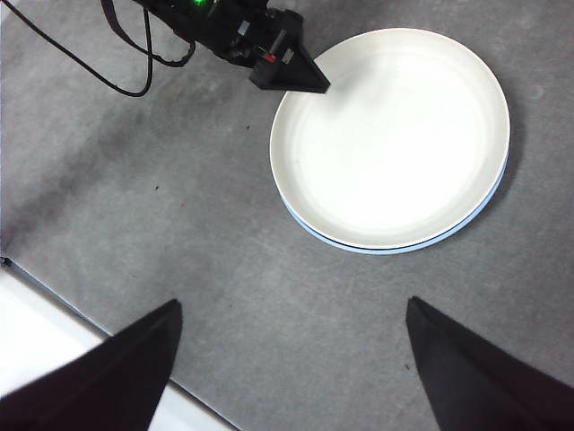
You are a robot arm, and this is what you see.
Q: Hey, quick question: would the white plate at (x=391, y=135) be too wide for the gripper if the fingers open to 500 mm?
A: No
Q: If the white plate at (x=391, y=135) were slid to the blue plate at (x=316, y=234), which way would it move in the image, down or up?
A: down
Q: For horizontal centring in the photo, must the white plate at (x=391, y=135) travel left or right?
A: left
